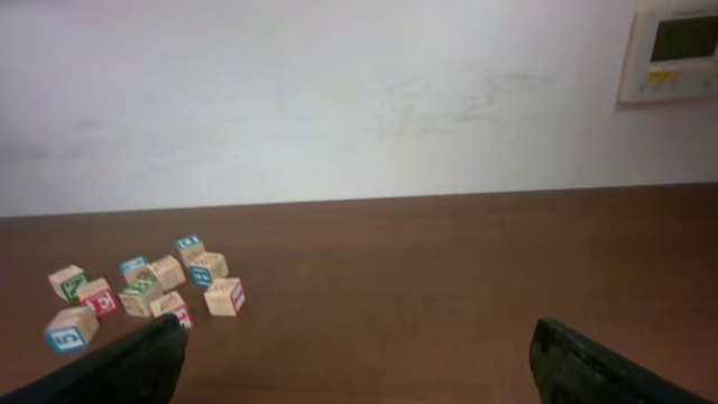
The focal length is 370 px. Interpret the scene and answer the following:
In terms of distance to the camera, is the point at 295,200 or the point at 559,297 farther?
the point at 295,200

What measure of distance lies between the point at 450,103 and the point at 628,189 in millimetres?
334

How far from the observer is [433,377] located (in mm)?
310

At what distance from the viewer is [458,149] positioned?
604mm

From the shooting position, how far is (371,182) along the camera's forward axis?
0.643 metres

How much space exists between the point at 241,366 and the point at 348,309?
4.74 inches

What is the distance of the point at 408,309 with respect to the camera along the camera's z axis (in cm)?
38.9

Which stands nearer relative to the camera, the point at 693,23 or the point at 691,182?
the point at 693,23

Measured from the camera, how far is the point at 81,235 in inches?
24.78

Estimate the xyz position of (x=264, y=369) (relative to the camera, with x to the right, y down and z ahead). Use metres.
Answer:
(-0.084, 0.156, 0.334)

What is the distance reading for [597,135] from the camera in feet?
1.886

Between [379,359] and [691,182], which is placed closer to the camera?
[379,359]

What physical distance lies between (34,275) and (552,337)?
26.69 inches

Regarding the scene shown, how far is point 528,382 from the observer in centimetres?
29.7

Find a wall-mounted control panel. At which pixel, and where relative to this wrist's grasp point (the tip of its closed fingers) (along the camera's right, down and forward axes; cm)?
[673, 51], offset (44.3, -24.4, 40.8)

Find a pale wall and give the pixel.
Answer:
(336, 101)

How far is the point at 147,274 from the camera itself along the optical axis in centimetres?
46.2

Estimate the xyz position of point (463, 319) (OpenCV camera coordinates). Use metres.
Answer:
(0.110, 0.120, 0.368)

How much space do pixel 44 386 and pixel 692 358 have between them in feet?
1.402
